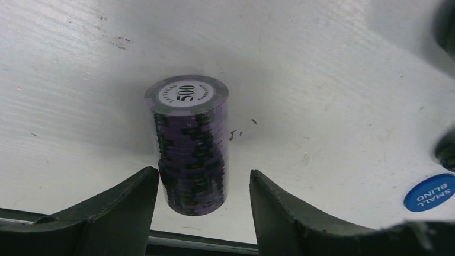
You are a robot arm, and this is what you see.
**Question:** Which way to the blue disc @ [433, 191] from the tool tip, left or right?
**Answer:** right

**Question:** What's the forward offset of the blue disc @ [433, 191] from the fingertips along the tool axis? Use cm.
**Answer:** 3.5

